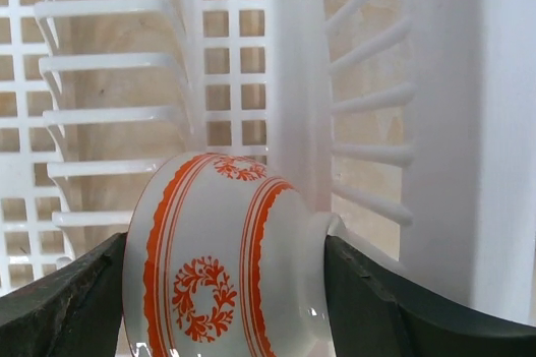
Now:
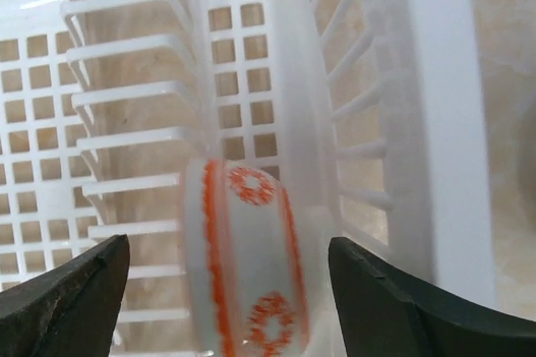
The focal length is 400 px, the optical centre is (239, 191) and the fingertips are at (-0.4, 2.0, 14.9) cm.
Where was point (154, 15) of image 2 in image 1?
out of view
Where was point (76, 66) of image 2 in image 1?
[44, 23]
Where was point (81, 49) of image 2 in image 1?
[51, 3]
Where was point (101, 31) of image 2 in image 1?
out of view
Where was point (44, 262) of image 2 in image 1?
out of view
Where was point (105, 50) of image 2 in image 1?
[80, 8]
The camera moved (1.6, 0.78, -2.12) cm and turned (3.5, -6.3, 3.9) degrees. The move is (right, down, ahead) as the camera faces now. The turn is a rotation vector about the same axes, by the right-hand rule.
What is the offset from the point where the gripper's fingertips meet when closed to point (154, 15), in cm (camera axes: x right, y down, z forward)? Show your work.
Same point in image 1: out of view, so can't triangulate
Depth ≈ 23.8 cm
Right of the camera ≈ -5.2 cm
Down from the camera ≈ -10.6 cm
From the fingertips = (right, down, depth) - fingertips = (-5.2, -10.6, 23.8) - (-0.4, 2.0, 14.9) = (-4.8, -12.6, 8.9) cm
Would closing now pinch that exact spot? no
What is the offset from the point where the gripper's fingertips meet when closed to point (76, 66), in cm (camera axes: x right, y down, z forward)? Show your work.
Same point in image 1: (44, 23)
Lens distortion: small
With the camera's turn undone = (44, 23) rotated by (-3.5, 6.3, -3.9) degrees = (90, 69)
Shift in x = 90 - 76 = 14 px
Pixels from centre = 90 - 239 = -149 px
Depth = (focal length × move right - pixels from centre × move ahead) / shift = (400 × 1.6 - (-149) × (-2.12)) / 14 = (640 - 315.88) / 14 = 324.12 / 14 = 23.2 cm
Right of the camera = (x - centre x) × depth / focal length = (76 - 239) × 23.2 / 400 = -9.5 cm
Down from the camera = (y - centre y) × depth / focal length = (66 - 191) × 23.2 / 400 = -7.2 cm
From the fingertips = (right, down, depth) - fingertips = (-9.5, -7.2, 23.2) - (-0.4, 2.0, 14.9) = (-9.1, -9.2, 8.3) cm
Would closing now pinch that exact spot? no
